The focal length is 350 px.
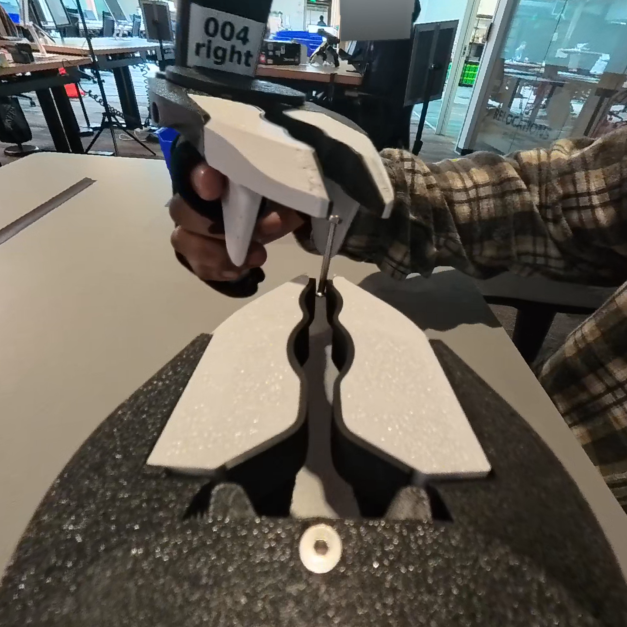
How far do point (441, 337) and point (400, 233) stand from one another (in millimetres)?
113

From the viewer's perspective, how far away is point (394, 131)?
1755 mm

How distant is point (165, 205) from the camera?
55.5 cm

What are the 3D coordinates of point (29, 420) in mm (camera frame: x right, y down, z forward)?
(-197, 74, 255)

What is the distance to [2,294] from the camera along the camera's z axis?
1.186 feet

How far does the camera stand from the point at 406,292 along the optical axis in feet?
1.327

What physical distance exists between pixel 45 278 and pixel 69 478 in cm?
41.2

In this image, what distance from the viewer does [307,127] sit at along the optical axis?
15.2 centimetres

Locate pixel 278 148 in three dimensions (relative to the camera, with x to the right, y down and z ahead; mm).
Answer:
(-10, -53, 112)

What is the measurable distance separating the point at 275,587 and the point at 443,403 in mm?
47

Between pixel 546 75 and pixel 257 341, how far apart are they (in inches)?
148.62

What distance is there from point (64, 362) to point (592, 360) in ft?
1.509

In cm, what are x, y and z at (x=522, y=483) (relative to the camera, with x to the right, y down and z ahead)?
(3.7, 3.0, 6.2)

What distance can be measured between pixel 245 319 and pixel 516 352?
32.0 cm

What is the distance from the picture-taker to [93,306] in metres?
0.355

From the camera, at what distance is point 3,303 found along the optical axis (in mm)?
351

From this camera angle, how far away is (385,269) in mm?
344

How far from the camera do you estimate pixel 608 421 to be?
30.3cm
